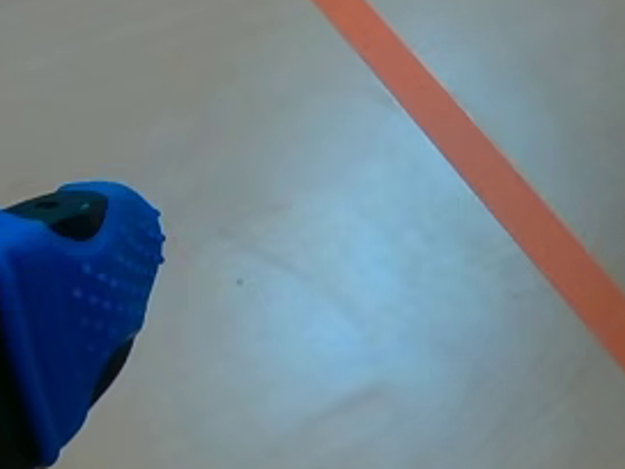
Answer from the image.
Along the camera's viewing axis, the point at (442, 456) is 27.3 centimeters out.
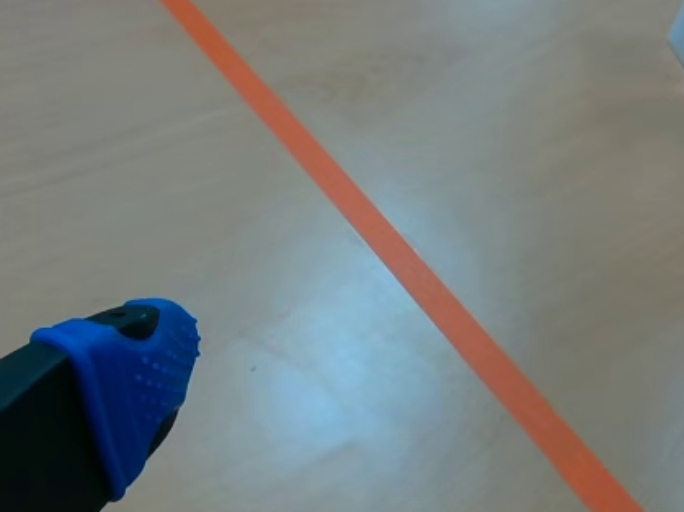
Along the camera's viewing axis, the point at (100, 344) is 8.9 centimeters out.
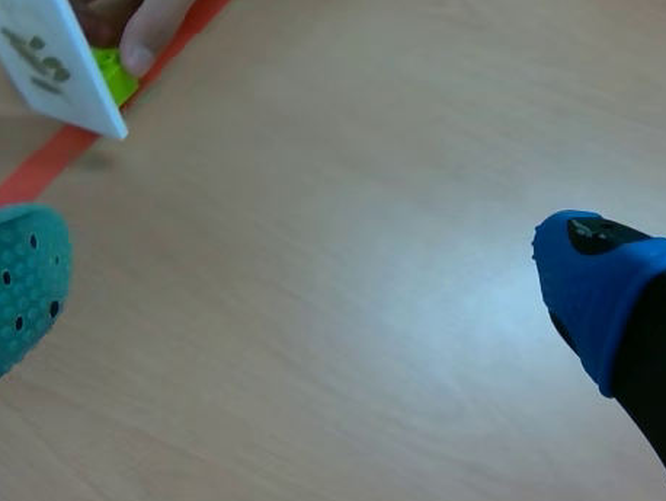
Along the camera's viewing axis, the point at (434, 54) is 35.8 centimeters out.
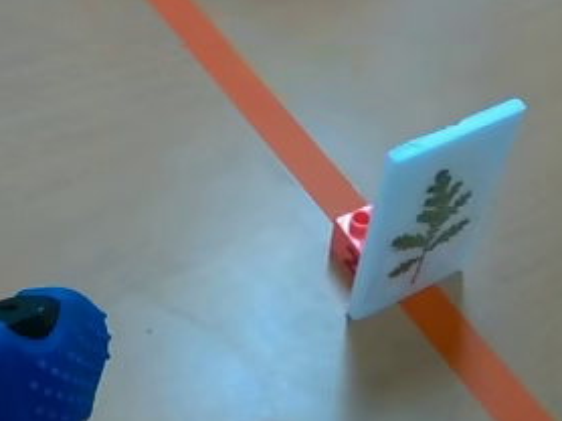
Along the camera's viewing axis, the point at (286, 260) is 31.8 centimeters out.
